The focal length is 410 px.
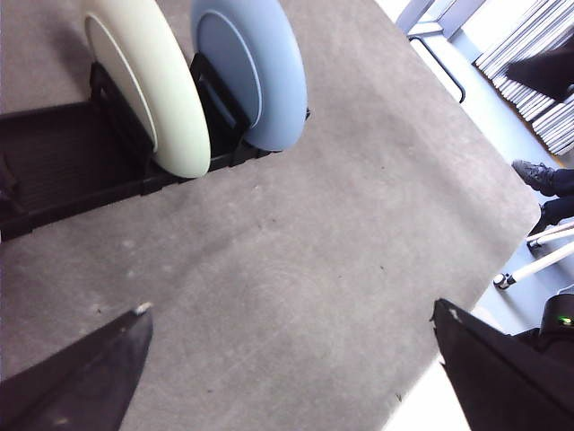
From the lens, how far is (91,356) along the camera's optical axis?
92 mm

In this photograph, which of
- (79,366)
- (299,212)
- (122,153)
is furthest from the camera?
(299,212)

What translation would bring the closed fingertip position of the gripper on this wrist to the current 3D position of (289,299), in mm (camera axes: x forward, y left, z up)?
(329, 6, -63)

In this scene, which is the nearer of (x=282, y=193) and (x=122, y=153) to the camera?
(x=122, y=153)

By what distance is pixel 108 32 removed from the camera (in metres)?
0.304

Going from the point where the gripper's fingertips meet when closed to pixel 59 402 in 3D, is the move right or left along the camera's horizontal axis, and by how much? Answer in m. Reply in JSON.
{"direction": "left", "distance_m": 0.048}

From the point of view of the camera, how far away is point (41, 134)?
0.406m

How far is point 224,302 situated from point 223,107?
9.05 inches

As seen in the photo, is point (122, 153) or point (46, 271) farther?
point (122, 153)

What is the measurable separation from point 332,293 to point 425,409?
171mm

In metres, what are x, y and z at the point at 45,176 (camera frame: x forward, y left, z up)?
(0.387, 0.235, 0.038)

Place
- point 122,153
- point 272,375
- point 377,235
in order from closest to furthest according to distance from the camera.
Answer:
point 272,375
point 122,153
point 377,235

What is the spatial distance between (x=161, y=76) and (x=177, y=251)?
18.7 cm

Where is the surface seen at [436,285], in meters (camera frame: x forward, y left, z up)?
(0.590, -0.206, -0.099)

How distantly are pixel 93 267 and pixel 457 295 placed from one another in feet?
1.601

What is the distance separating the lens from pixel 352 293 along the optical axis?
503mm

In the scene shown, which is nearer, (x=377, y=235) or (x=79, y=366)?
(x=79, y=366)

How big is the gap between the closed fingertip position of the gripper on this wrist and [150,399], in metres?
0.279

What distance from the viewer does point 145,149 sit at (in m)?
0.377

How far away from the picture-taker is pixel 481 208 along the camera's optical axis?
757mm

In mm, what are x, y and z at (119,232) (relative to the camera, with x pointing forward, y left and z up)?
(400, 171, -15)

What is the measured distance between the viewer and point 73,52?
0.479 m

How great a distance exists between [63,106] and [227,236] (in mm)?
213

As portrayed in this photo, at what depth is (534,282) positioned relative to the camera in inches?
86.22

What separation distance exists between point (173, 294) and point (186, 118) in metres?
0.174

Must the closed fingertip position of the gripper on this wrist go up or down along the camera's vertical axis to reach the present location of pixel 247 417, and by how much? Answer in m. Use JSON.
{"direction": "down", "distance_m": 0.152}

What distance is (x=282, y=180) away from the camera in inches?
21.40
